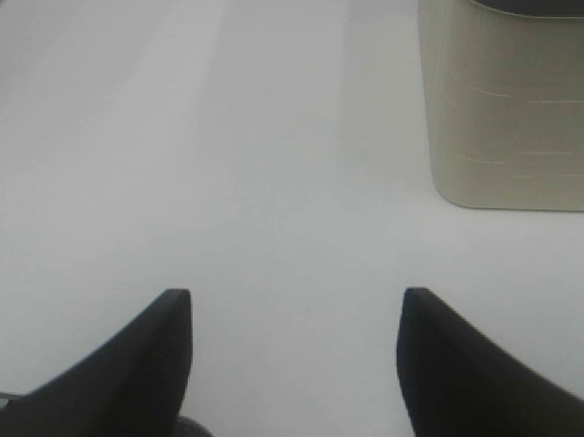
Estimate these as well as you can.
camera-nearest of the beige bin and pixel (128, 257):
The beige bin.
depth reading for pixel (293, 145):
0.494 m.
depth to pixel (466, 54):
0.313 m.
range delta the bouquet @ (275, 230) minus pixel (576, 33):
Not in view.
